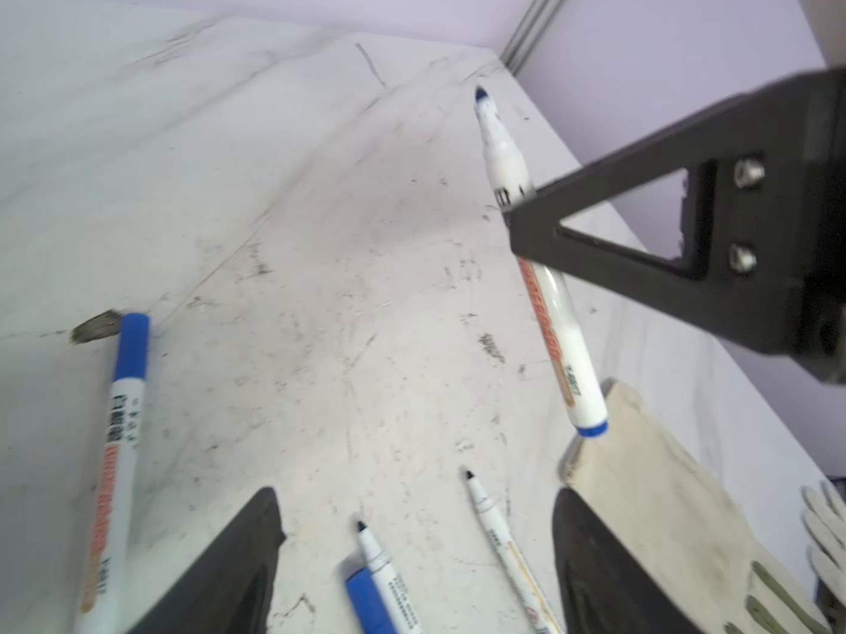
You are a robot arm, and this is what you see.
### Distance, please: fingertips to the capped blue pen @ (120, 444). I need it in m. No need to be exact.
0.17 meters.

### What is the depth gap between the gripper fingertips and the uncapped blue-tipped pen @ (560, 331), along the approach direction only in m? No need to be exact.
0.06 meters.

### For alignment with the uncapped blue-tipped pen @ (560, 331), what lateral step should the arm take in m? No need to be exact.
Right: 0.05 meters.

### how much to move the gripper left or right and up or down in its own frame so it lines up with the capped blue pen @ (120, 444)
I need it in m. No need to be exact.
Left: 0.14 meters, then down: 0.06 meters.

